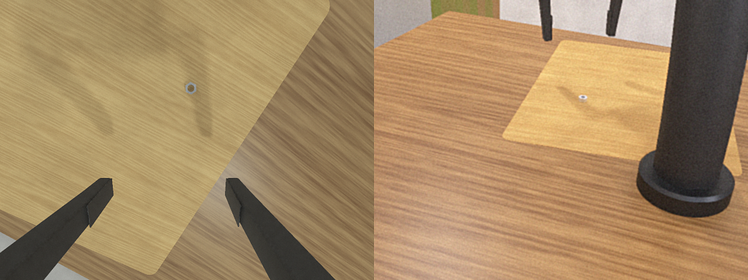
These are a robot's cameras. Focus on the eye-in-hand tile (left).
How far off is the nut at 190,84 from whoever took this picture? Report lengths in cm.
16.3
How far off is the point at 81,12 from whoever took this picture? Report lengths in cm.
15.5
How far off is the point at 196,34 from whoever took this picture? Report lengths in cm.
15.8
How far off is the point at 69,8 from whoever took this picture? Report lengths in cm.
15.4
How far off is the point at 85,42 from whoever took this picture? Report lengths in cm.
16.0
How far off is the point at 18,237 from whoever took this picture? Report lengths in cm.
20.9
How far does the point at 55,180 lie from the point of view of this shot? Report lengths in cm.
19.1
